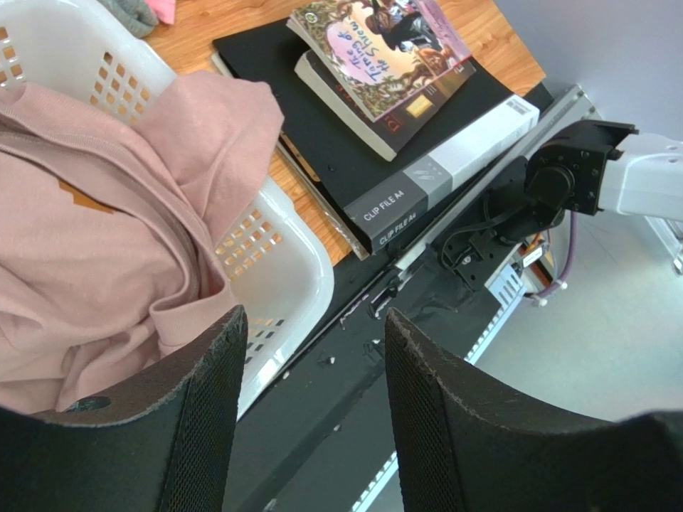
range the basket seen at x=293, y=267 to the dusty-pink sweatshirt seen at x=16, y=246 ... 6.1 inches
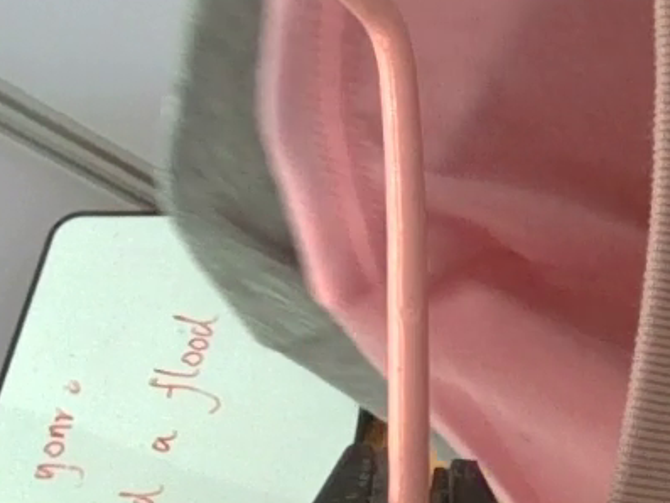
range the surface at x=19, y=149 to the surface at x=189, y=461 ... 14.1 inches
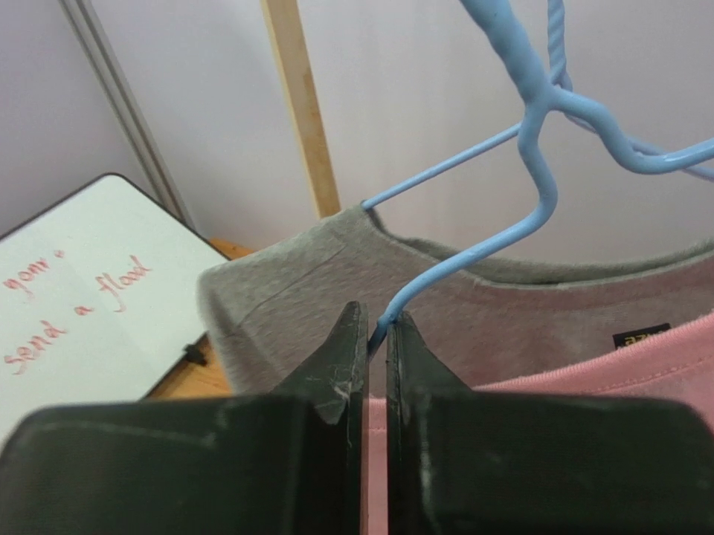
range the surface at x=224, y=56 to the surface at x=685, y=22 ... 20.5 inches
